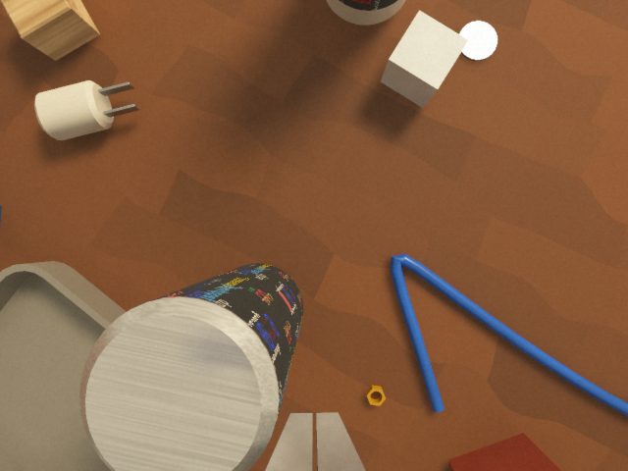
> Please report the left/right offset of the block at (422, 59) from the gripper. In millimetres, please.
The lateral shift required before the jaws line up with the block at (422, 59) is 56 millimetres right.
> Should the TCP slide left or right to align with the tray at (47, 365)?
In the photo, the tray at (47, 365) is found to the left of the gripper.
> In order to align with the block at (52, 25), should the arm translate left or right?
In this image, the block at (52, 25) sits on the gripper's left.
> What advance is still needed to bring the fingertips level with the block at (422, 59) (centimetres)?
Only counting the approach direction, the block at (422, 59) is forward of the fingertip plane by 9.4 centimetres.
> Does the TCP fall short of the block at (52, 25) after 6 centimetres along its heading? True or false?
True.
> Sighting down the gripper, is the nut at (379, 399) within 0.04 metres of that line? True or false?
False.
